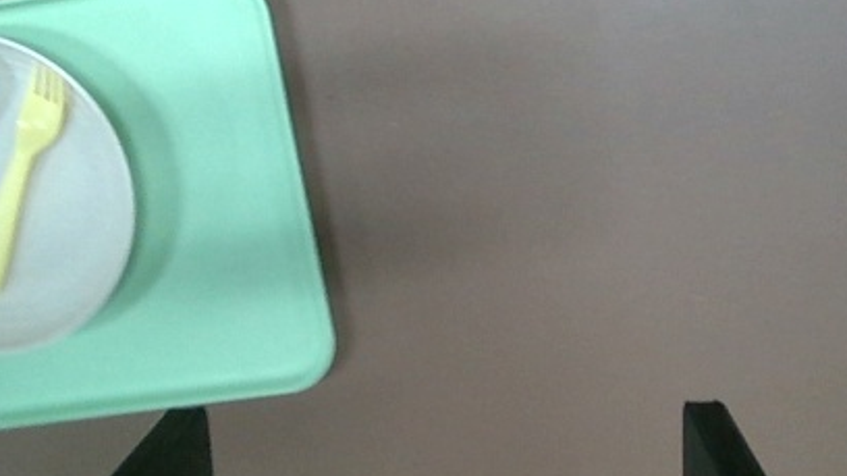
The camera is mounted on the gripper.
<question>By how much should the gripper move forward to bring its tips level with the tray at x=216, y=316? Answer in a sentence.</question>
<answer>Along the gripper's pointing direction, the tray at x=216, y=316 lies ahead of the fingertips by 332 mm.</answer>
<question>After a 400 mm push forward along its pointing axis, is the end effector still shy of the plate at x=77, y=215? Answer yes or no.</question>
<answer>no</answer>
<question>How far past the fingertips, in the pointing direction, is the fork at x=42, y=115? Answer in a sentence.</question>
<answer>Only counting the approach direction, the fork at x=42, y=115 is forward of the fingertip plane by 323 mm.</answer>
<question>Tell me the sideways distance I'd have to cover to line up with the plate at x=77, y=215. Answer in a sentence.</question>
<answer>The sideways correction needed to align the end effector with the plate at x=77, y=215 is 248 mm left.</answer>
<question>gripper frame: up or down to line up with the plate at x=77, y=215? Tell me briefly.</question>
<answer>It's down in the gripper's frame.</answer>
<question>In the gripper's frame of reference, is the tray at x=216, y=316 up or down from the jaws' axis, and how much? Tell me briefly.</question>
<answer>Move the gripper 100 mm down.</answer>
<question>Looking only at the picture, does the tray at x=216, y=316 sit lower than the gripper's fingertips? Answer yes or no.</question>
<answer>No.</answer>
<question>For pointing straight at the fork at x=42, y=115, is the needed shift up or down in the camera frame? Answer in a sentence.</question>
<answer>For the jaws to point directly at the fork at x=42, y=115, the camera frame direction is up.</answer>
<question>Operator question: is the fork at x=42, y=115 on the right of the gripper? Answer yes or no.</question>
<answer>no</answer>
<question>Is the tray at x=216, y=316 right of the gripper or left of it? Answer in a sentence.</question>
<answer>The lateral correction needed for the tray at x=216, y=316 is to the left.</answer>
